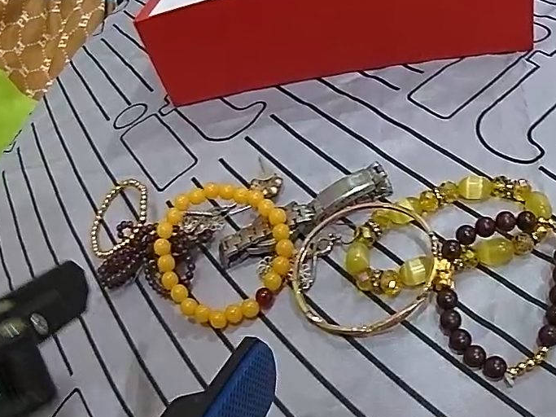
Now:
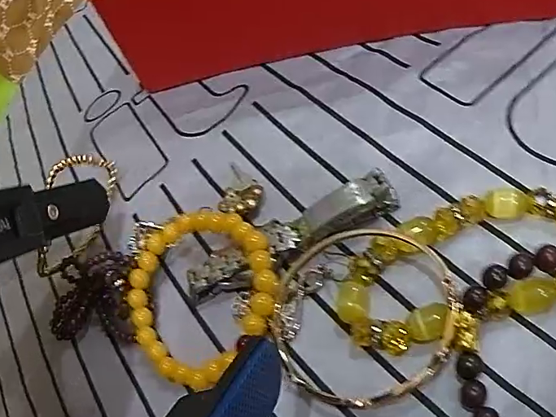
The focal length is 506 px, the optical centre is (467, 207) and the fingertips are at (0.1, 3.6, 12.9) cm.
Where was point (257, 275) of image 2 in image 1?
[278, 243]
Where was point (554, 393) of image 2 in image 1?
[512, 321]
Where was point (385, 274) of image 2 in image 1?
[381, 240]
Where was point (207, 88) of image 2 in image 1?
[228, 103]
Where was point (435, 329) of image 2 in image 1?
[421, 276]
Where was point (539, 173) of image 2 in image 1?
[501, 167]
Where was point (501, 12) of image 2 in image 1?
[473, 47]
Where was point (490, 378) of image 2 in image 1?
[462, 311]
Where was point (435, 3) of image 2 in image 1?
[419, 40]
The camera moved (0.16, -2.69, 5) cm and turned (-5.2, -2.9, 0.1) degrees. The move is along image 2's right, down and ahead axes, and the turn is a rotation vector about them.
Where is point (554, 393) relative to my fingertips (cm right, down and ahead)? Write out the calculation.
Match in image 1: (512, 321)
Lens distortion: large, but it has little effect on this depth
With the camera's turn undone = (512, 321) rotated by (5.2, 2.9, -0.1) degrees = (537, 274)
Disparity in y = 274 - 393 = -119 px
Pixels from centre = 274 - 207 = 67 px
Depth = (focal length * move down - pixels from centre * move ahead) / disparity = (506 * (-2.69) - 67 * 5) / (-119) = (-1361.14 - 335) / (-119) = -1696.14 / (-119) = 14.3 cm
Right of the camera ≈ 2.6 cm
Down from the camera ≈ 5.6 cm
From the fingertips = (right, down, depth) - fingertips = (2.6, 5.6, 14.3) - (0.1, 3.6, 12.9) = (2.5, 2.0, 1.4) cm
Between the fingers? no
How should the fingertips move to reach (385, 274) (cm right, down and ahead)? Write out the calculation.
Match in image 1: (381, 240)
Lens distortion: small
With the camera's turn undone = (381, 240) rotated by (5.2, 2.9, -0.1) degrees = (407, 194)
Disparity in y = 194 - 274 = -80 px
Pixels from centre = 194 - 207 = -13 px
Depth = (focal length * move down - pixels from centre * move ahead) / disparity = (506 * (-2.69) - (-13) * 5) / (-80) = (-1361.14 - (-65)) / (-80) = -1296.14 / (-80) = 16.2 cm
Right of the camera = (x - centre x) * depth / focal length = (385 - 467) * 16.2 / 506 = -2.6 cm
Down from the camera = (y - centre y) * depth / focal length = (274 - 207) * 16.2 / 506 = 2.1 cm
From the fingertips = (right, down, depth) - fingertips = (-2.6, 2.1, 16.2) - (0.1, 3.6, 12.9) = (-2.7, -1.5, 3.3) cm
Between the fingers? no
